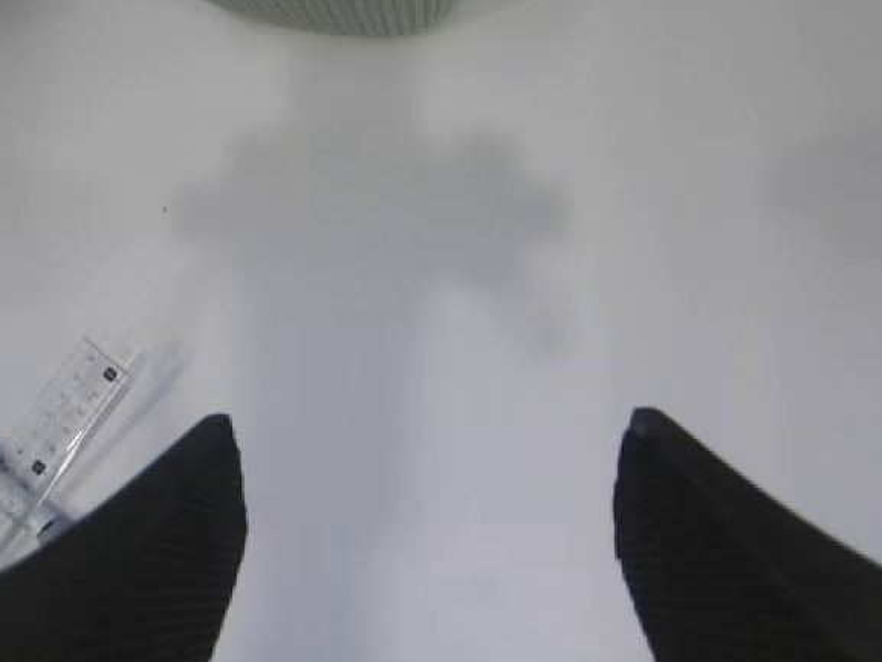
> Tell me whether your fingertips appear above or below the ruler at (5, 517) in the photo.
above
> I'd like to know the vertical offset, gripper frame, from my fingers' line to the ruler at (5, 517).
down 14.6 centimeters
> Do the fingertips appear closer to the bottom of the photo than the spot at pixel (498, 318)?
yes
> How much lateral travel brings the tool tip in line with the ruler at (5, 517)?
left 17.0 centimeters
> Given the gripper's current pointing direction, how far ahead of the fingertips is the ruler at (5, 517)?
14.7 centimeters
